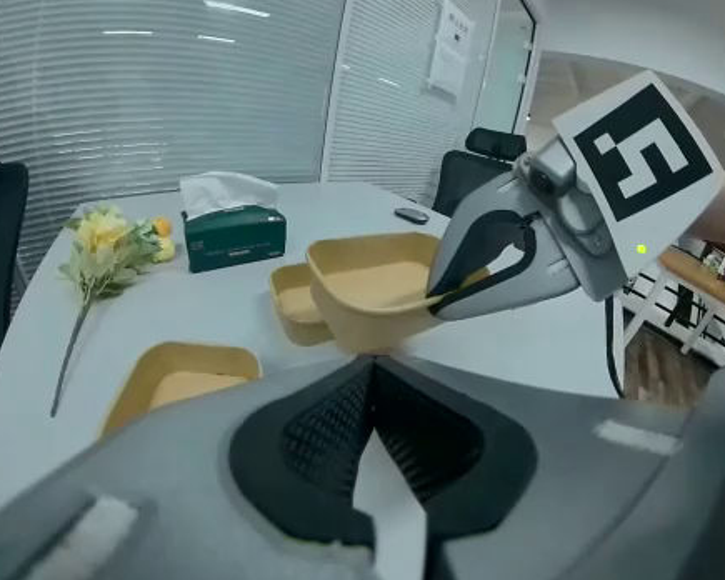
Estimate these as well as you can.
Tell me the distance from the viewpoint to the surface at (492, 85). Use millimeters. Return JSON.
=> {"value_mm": 1248}
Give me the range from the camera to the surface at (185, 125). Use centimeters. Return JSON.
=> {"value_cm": 51.4}
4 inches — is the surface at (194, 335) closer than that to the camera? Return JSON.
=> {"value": false}
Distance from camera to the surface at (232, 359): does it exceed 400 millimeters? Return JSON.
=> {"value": false}
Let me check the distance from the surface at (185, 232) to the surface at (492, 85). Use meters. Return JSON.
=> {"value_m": 1.977}
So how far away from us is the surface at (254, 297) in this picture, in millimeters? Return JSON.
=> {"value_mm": 336}
